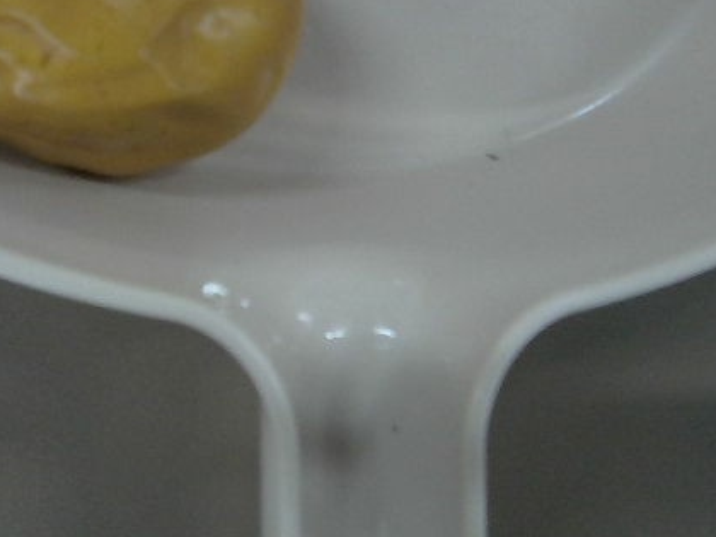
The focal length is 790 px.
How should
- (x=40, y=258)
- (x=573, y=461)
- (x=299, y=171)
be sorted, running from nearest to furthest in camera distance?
(x=40, y=258) → (x=299, y=171) → (x=573, y=461)

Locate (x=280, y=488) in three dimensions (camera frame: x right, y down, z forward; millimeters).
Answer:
(-11, 30, 108)

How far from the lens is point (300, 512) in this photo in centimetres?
10.9

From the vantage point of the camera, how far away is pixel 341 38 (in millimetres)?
158

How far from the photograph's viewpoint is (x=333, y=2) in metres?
0.16

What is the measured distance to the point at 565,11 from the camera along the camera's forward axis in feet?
0.55

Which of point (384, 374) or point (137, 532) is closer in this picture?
point (384, 374)

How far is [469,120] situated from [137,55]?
0.08 meters

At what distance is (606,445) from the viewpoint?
203 mm

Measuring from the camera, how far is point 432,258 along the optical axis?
0.12 metres

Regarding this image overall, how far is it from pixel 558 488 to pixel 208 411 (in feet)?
0.30

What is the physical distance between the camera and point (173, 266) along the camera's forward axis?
0.354 feet

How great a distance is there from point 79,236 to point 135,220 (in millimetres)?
12

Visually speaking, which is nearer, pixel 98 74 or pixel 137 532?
pixel 98 74

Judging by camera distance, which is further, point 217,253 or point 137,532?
point 137,532

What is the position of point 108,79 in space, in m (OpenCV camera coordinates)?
(-0.033, -0.025, 0.102)

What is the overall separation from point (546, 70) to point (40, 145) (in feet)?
0.35

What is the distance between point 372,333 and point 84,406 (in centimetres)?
8.6

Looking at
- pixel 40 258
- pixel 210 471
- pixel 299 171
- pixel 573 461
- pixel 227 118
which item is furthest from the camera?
pixel 573 461

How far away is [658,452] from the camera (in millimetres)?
207

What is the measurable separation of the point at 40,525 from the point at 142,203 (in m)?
0.10

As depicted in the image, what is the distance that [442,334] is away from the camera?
11.6 cm

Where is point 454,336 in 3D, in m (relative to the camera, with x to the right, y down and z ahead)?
(0.014, 0.010, 0.116)
